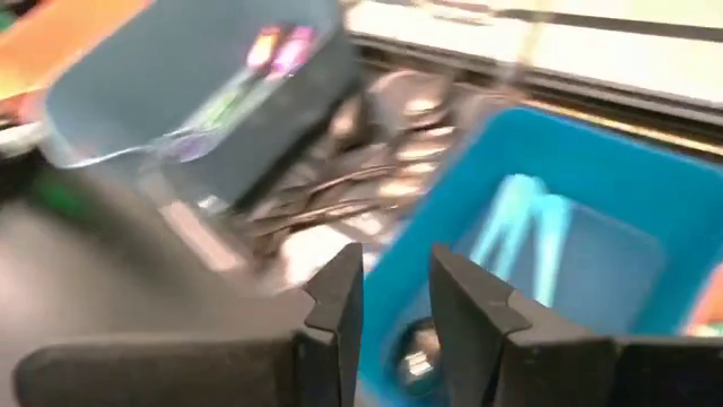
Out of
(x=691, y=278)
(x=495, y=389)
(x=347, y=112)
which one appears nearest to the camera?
(x=495, y=389)

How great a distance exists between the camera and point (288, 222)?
31.1cm

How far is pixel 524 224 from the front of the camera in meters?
0.252

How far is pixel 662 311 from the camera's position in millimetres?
178

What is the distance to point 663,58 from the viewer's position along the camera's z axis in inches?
11.26

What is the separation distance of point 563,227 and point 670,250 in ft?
0.189

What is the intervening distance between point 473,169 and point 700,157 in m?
0.155

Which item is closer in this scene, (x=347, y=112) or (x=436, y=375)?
(x=436, y=375)

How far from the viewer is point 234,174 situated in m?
0.315

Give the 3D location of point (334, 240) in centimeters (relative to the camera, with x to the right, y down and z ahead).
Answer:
(-2.2, 2.8, 29.5)

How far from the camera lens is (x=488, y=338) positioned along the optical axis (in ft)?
0.213

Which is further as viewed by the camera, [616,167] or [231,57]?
[231,57]

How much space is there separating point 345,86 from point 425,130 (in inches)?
4.14

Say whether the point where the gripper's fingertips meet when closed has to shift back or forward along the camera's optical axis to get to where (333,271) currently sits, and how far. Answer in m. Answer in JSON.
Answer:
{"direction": "back", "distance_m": 0.025}

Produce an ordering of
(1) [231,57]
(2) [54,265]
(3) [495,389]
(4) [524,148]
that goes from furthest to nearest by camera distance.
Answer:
1. (1) [231,57]
2. (2) [54,265]
3. (4) [524,148]
4. (3) [495,389]

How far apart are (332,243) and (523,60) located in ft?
0.748

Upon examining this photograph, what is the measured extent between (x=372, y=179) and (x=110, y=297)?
10.42 inches

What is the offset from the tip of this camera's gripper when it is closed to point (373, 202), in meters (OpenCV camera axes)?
(-0.001, -0.020, 0.193)

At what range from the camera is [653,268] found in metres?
0.217

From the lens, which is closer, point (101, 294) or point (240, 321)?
point (240, 321)

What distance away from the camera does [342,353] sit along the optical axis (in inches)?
2.63

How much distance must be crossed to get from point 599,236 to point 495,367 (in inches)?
8.49

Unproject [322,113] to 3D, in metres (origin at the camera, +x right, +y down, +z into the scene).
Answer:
(-0.039, -0.091, 0.367)

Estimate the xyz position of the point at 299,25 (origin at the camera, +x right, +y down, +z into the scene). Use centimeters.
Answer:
(-7.4, -21.5, 43.7)

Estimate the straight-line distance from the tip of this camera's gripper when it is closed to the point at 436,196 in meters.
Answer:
0.120

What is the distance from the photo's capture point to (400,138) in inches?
12.84

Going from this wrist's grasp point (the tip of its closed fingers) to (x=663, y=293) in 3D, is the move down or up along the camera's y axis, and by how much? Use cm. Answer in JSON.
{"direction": "down", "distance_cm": 2.9}
